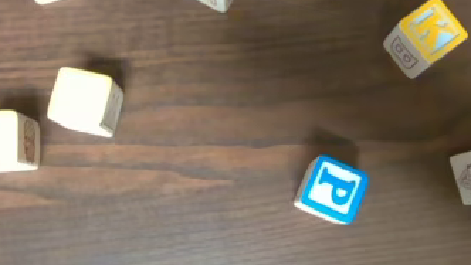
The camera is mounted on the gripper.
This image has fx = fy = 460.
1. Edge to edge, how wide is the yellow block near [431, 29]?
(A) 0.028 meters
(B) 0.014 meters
(A) 0.028 meters
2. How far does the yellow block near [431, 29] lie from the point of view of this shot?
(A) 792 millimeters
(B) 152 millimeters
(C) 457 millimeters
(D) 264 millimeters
(D) 264 millimeters
